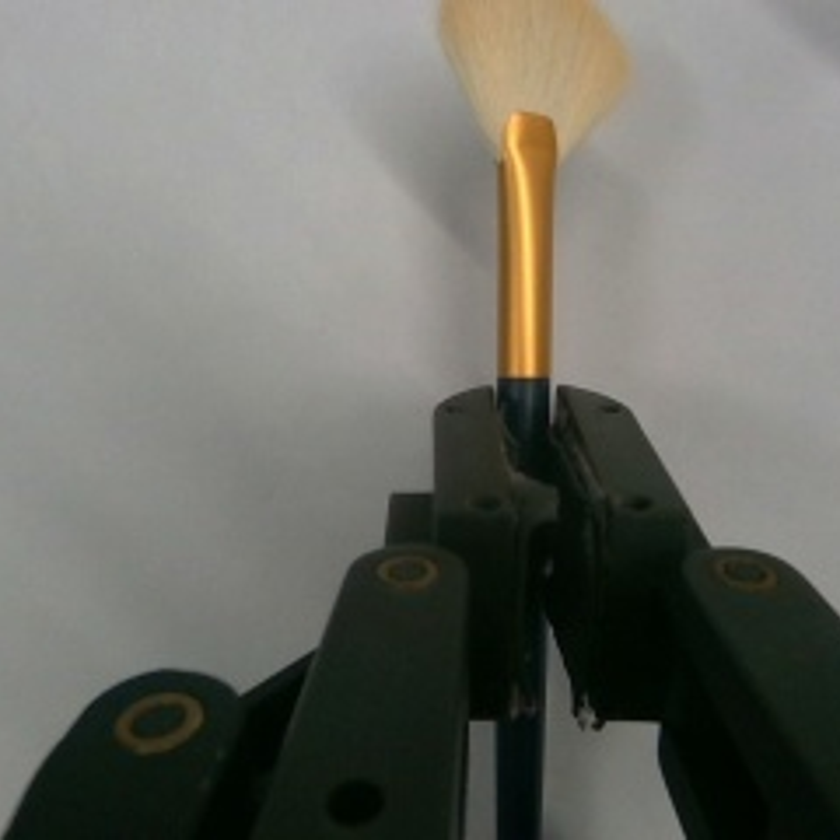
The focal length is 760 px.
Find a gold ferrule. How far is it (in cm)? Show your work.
Pixel: (530, 141)
Edges: (524, 376), (529, 114)
Size in the image = √((529 - 524)² + (376 - 114)²) = 262 px
Physical size ≈ 3.3 cm
Depth = focal length × physical size / size in the image = 760 × 3.3 / 262 = 9.6 cm
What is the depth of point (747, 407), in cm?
12.4
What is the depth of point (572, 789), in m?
0.107
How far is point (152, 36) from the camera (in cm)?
14.0
